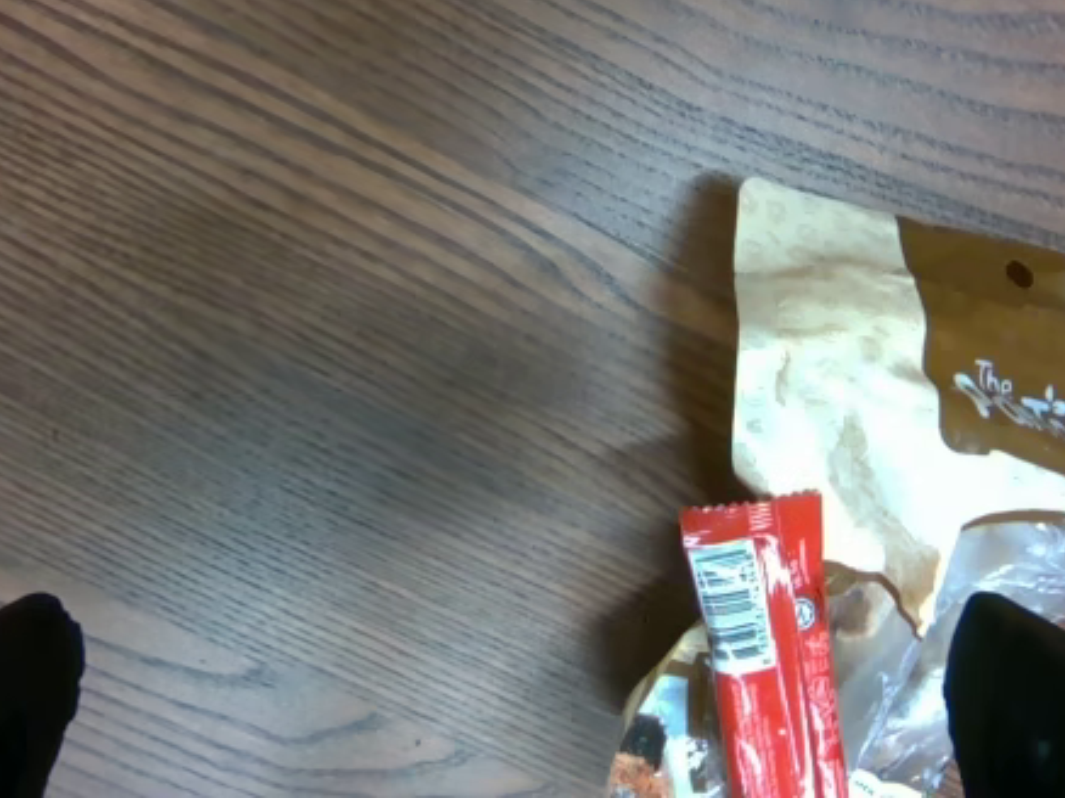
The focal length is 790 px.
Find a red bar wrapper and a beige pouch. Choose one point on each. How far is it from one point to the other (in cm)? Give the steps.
Red bar wrapper: pixel (750, 541), depth ≈ 18.8 cm
Beige pouch: pixel (976, 375), depth ≈ 18.7 cm
Offset in the image plane ≈ 6.7 cm
Depth offset = 18.8 - 18.7 = 0.1 cm
Straight-line distance = √(offset in the image plane² + depth offset²) = √(6.7² + 0.1²) = 6.7 cm
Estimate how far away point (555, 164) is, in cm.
21.0
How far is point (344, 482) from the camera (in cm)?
22.8
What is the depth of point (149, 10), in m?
0.198
